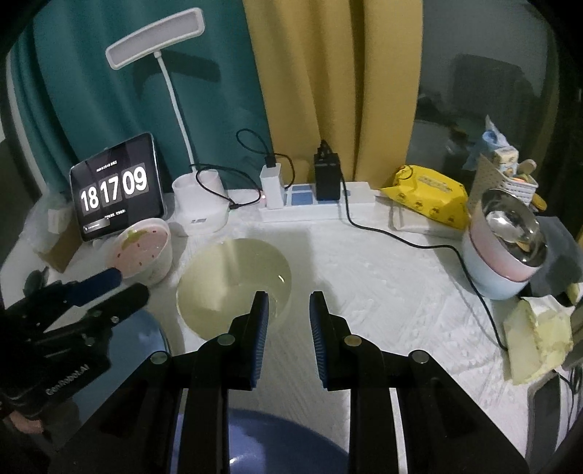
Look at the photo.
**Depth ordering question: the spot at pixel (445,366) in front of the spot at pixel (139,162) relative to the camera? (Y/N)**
Y.

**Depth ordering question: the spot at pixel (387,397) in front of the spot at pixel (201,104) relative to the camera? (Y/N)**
Y.

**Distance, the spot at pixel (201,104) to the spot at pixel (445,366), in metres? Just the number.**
0.515

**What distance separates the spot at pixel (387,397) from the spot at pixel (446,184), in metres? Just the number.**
0.349

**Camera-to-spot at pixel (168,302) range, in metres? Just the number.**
0.268

